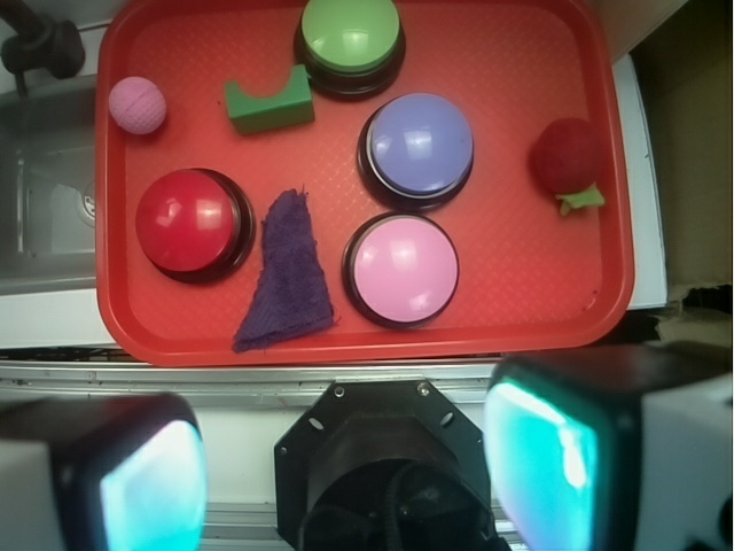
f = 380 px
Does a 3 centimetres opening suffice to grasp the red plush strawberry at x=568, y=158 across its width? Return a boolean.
False
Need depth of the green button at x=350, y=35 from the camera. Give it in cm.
It's about 25.6 centimetres away.
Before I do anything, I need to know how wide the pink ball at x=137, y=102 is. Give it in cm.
The pink ball at x=137, y=102: about 4.1 centimetres.
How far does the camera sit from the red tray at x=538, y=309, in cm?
28.8 centimetres or so.
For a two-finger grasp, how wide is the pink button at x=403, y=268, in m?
Best guess: 0.078 metres.
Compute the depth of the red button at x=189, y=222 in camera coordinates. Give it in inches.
The red button at x=189, y=222 sits about 9.8 inches away.
